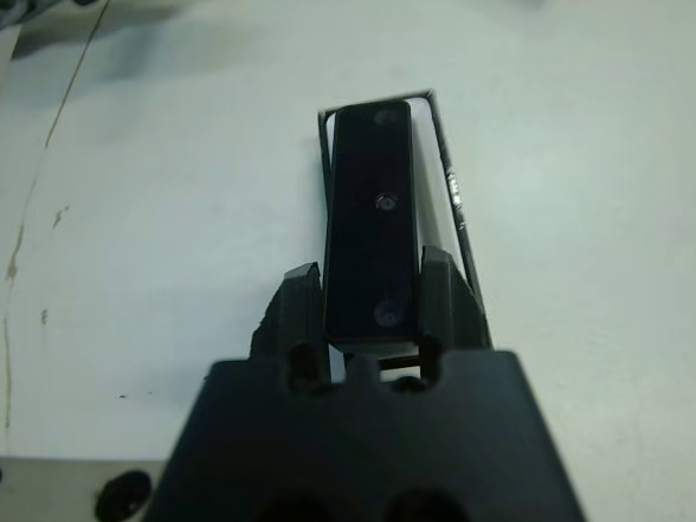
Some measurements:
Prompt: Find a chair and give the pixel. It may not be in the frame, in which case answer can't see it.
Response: can't see it

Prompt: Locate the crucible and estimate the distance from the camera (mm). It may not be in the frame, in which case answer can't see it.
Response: can't see it

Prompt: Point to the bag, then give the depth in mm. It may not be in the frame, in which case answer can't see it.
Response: can't see it

